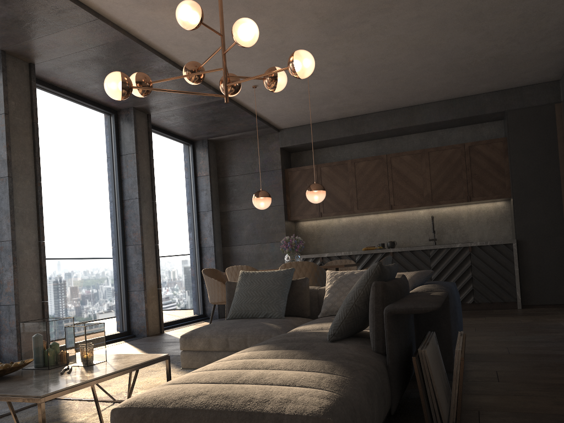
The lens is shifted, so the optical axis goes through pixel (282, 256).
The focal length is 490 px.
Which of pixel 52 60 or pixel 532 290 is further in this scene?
pixel 532 290

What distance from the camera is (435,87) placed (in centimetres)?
652

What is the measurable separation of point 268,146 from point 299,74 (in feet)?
15.7

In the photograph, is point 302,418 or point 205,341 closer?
point 302,418

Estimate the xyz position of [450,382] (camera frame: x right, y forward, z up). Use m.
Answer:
(1.05, 3.04, -0.79)

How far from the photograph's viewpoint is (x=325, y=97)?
21.7 feet

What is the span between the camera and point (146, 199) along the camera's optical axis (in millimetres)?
6541

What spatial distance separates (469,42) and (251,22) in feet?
9.87

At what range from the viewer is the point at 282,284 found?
13.2 feet

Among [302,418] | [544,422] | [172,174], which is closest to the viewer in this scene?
[302,418]

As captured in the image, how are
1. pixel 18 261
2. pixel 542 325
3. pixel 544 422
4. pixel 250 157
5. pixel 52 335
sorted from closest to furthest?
pixel 544 422 < pixel 52 335 < pixel 18 261 < pixel 542 325 < pixel 250 157

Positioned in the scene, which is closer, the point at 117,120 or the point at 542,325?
the point at 542,325

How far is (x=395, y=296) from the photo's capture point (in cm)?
244

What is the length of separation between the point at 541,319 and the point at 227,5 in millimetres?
4640

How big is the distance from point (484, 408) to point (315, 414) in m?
1.39

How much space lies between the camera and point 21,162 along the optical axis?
186 inches

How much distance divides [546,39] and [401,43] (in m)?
1.61

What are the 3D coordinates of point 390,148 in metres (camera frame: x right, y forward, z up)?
(1.75, 7.84, 1.74)

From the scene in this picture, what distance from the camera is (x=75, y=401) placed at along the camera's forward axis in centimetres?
309

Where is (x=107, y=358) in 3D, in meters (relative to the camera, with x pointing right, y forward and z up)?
(-1.03, 2.88, -0.60)

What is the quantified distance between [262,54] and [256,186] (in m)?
3.16

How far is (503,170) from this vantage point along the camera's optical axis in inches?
273

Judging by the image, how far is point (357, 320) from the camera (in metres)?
2.57
